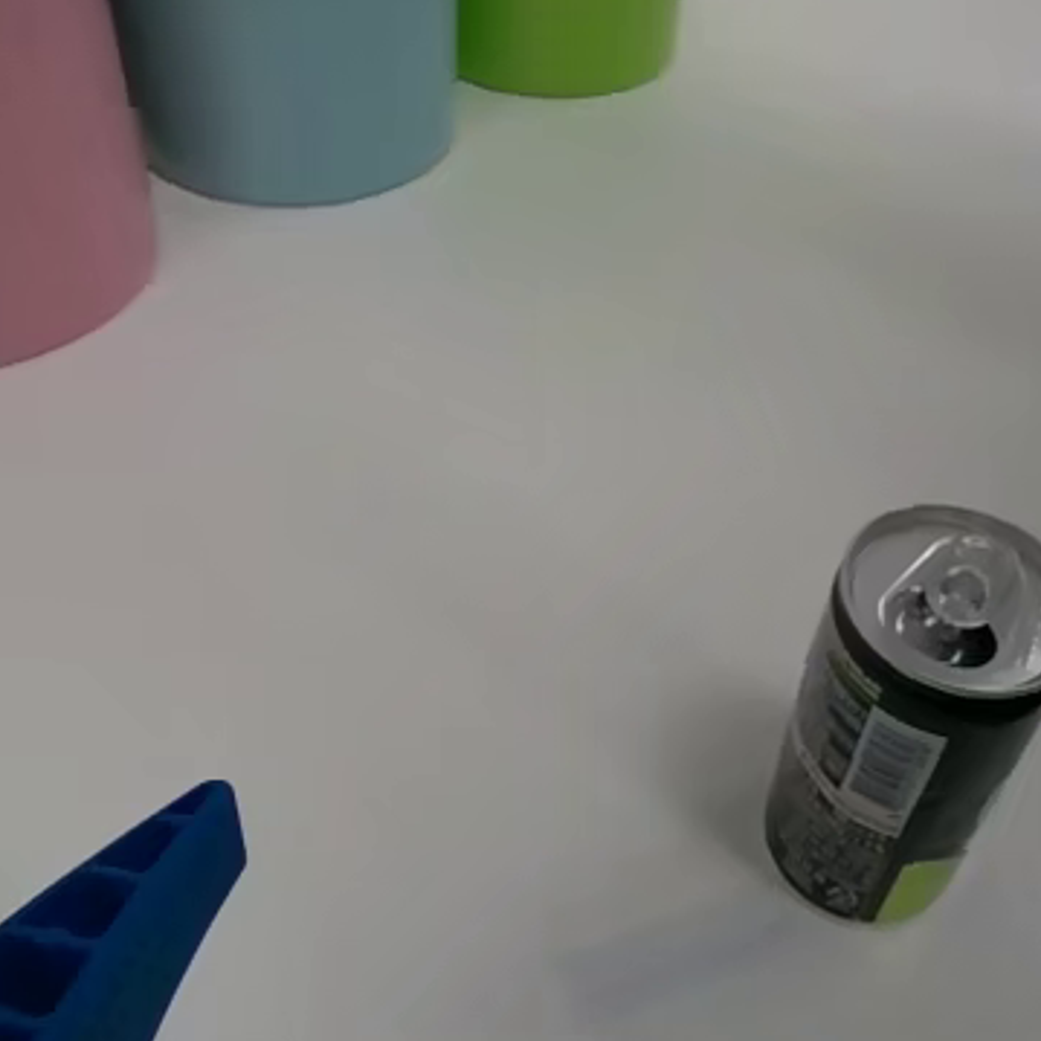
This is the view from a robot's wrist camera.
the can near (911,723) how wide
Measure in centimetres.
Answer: 5.1 cm
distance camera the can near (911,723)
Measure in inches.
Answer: 9.2 in
